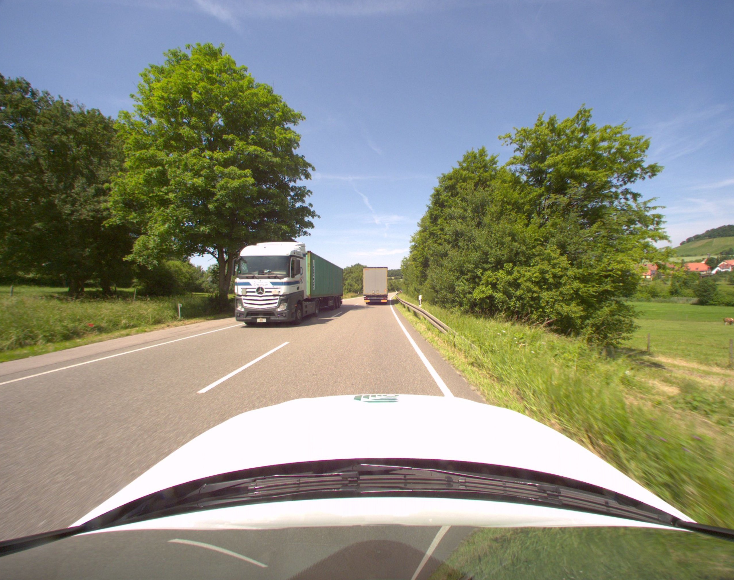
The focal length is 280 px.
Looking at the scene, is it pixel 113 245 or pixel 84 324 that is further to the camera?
pixel 113 245

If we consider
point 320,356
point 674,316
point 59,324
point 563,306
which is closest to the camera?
point 320,356

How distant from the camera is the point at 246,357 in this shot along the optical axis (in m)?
6.62

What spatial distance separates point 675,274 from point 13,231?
33.0 metres

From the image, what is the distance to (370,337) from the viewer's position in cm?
912

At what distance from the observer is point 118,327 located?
14.1m

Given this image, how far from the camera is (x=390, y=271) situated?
2784 cm

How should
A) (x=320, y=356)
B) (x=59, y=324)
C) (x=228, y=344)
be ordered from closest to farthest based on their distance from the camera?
(x=320, y=356)
(x=228, y=344)
(x=59, y=324)

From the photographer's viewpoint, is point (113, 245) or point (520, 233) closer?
point (520, 233)

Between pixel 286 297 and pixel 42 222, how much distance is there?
61.2 feet

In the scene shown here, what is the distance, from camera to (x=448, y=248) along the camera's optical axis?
14.7 m

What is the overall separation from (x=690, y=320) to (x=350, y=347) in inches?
3428

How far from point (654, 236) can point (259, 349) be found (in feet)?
50.2

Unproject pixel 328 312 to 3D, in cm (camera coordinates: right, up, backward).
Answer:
(-268, -158, -1962)

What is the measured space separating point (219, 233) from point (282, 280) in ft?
30.9

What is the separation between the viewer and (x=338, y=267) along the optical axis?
956 inches

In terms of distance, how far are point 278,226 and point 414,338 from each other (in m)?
12.9

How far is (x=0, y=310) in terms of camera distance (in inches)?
392

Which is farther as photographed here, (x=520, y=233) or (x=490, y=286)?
(x=520, y=233)

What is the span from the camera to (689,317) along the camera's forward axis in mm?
63312

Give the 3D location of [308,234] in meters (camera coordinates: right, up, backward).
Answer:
(-4.68, 4.36, -22.24)

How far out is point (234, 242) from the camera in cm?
1756

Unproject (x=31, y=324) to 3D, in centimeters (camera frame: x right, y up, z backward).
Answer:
(-1241, -126, -1054)
